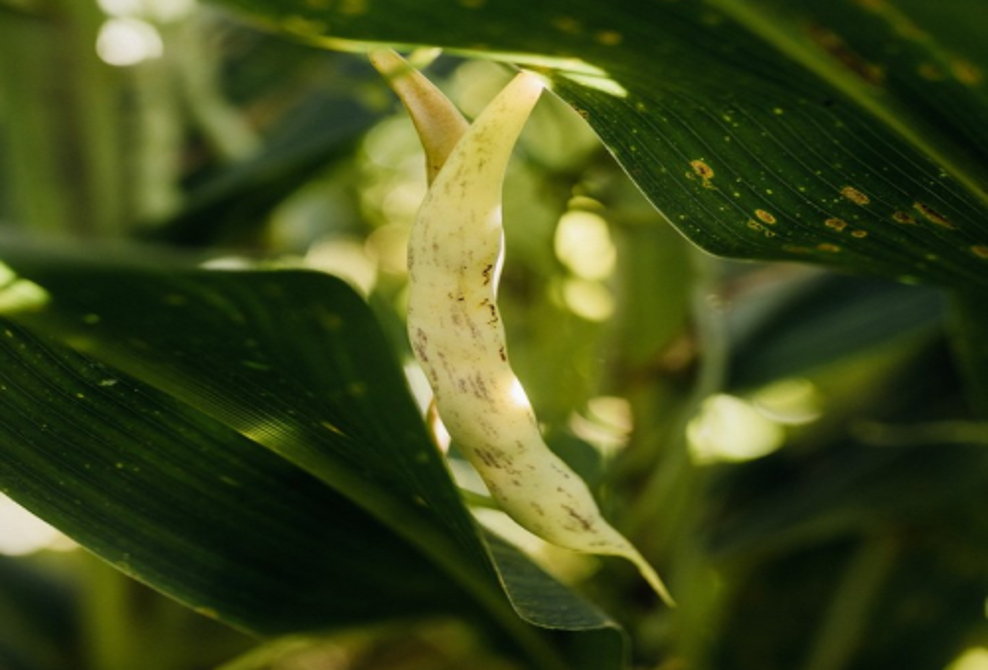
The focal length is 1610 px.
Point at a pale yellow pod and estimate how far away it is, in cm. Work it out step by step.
Pixel: (483, 346)
Endpoints: (431, 93), (542, 536)
Size in the image = √((542 - 431)² + (536 - 93)²) = 457 px
Actual size ≈ 9.8 cm
Distance from the camera = focal length × actual size / size in the image = 1610 × 9.8 / 457 = 34.5 cm
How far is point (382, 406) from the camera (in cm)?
36.0
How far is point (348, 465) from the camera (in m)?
0.393
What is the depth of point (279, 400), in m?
0.366
